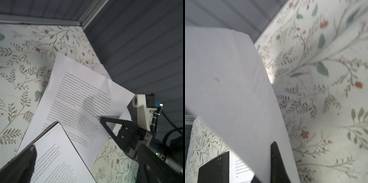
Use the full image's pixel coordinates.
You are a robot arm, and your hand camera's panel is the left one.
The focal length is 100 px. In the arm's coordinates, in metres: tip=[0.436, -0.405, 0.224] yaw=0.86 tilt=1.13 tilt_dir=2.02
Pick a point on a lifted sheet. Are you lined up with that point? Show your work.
Lifted sheet: at (78, 98)
Where the gripper would land if it went straight down: (27, 152)
Gap right in the picture ≈ 0.071 m
Gap up in the picture ≈ 0.115 m
Picture right, in the arm's axes = (cos(yaw), sin(yaw)) = (cos(0.86), sin(0.86)) = (0.652, 0.758)
Picture up, in the arm's axes = (-sin(yaw), cos(yaw)) = (-0.758, 0.652)
Move = gap right × picture right + gap up × picture up = 0.071 × (0.652, 0.758) + 0.115 × (-0.758, 0.652) = (-0.041, 0.129) m
Goal = tip + move = (0.436, -0.405) + (-0.041, 0.129) = (0.395, -0.276) m
Distance to move = √((-0.041)² + 0.129²) = 0.135 m
Lined up (within 0.02 m)? 0.135 ≥ 0.02, so no
